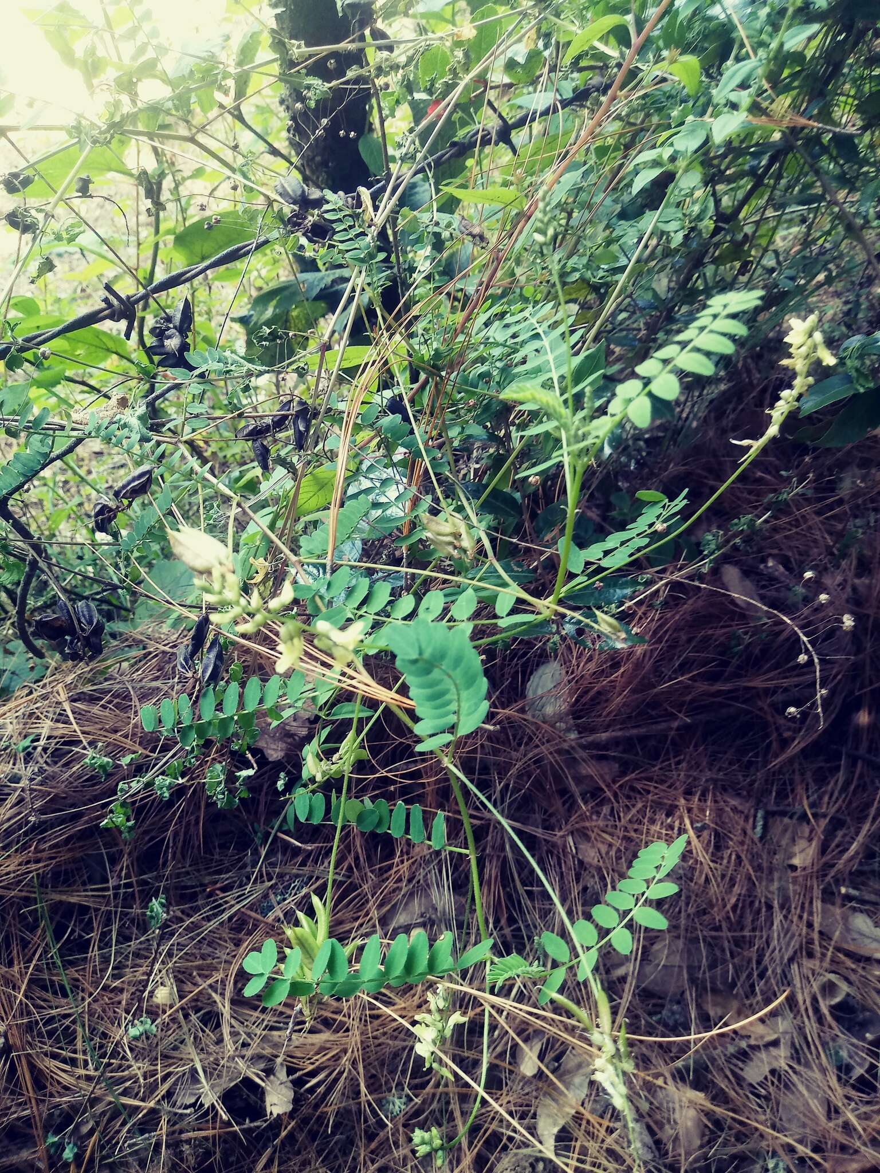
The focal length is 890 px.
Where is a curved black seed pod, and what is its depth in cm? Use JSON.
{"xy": [173, 337], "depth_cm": 49.8}
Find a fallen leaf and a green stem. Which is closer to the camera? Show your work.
Fallen leaf: pixel (564, 1097), depth ≈ 44.8 cm
Green stem: pixel (340, 812), depth ≈ 38.9 cm
Comparison: 38.9 < 44.8
Closer to the camera: green stem
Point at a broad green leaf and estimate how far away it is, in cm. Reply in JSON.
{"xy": [211, 237], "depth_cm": 62.4}
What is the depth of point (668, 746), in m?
0.509
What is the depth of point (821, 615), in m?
0.504
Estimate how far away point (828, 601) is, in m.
0.498
